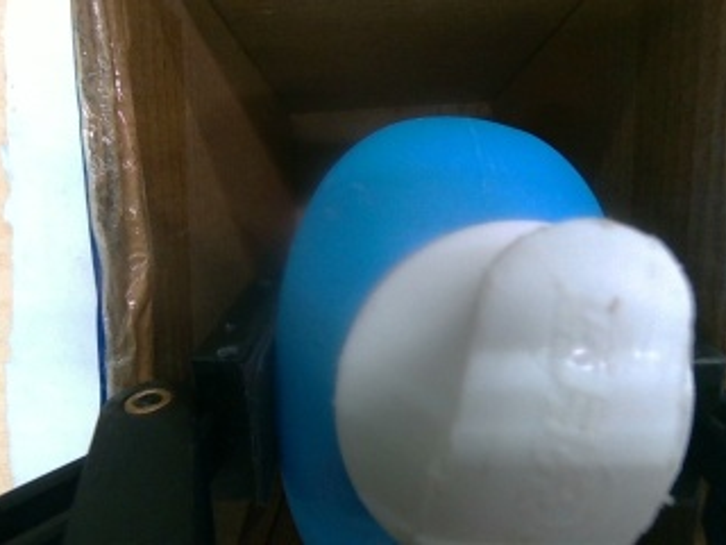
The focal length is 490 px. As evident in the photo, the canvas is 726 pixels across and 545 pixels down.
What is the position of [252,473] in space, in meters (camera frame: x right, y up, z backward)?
(-0.016, -0.030, -0.073)

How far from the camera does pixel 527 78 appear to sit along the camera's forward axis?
16.8cm

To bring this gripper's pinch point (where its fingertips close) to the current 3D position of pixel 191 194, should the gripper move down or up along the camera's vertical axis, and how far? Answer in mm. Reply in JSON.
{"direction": "up", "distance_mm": 23}

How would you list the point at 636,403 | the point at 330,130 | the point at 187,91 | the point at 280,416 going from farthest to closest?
the point at 330,130 > the point at 187,91 > the point at 280,416 > the point at 636,403

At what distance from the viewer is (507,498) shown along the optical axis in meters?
0.056

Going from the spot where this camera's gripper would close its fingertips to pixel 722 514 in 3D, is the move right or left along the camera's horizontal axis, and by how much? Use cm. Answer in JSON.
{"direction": "right", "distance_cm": 3.5}

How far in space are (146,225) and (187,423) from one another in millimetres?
32

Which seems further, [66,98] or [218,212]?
[66,98]

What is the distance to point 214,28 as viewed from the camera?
11.5cm

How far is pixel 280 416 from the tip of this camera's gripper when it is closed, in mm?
47

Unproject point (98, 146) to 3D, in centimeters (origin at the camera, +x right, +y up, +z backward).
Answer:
(-3.8, 1.8, -7.2)

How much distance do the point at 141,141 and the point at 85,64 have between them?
0.012m

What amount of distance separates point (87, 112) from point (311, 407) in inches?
2.08

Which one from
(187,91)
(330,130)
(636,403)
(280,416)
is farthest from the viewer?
(330,130)

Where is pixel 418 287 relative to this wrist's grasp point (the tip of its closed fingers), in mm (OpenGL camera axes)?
(-8, 6, 49)

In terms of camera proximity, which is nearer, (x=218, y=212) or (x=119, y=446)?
(x=119, y=446)

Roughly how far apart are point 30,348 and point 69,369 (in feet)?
0.071

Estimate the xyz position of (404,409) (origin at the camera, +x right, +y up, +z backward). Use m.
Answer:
(0.005, -0.017, -0.061)

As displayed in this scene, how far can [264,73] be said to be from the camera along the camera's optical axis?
6.47 inches

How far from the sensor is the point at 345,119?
0.756ft

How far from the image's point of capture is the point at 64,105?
0.795 ft

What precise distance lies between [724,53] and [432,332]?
2.52 inches

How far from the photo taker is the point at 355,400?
64 millimetres

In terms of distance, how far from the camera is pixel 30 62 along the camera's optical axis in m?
0.242

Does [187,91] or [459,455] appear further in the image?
[187,91]

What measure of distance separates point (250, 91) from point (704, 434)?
5.47 inches

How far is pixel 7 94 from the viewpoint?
0.245 metres
